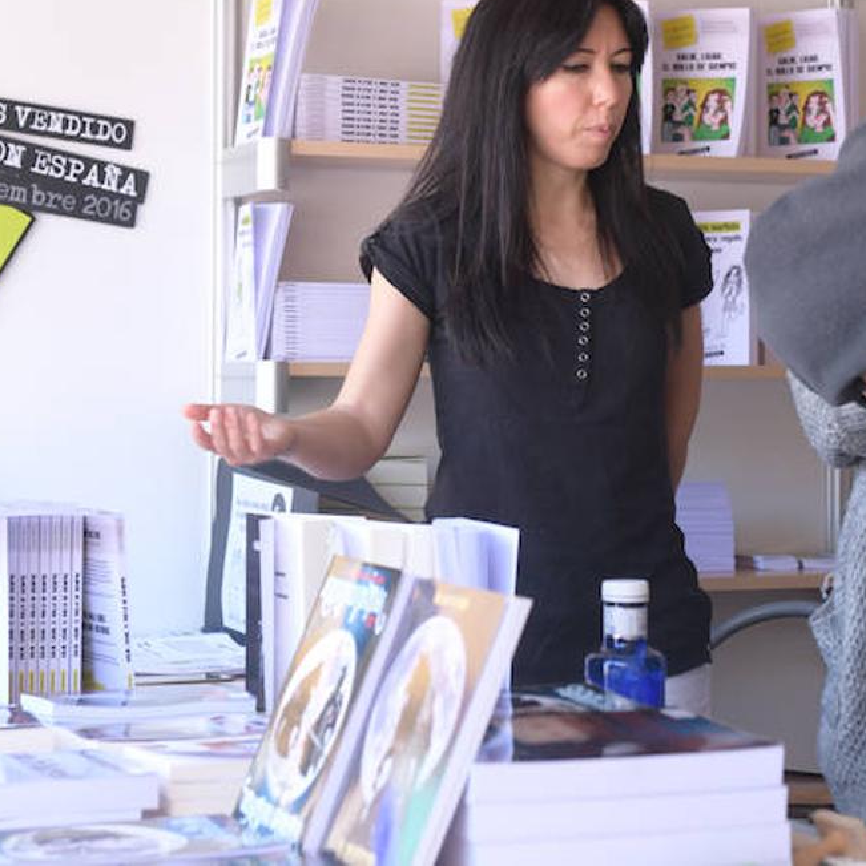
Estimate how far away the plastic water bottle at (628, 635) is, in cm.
152.8
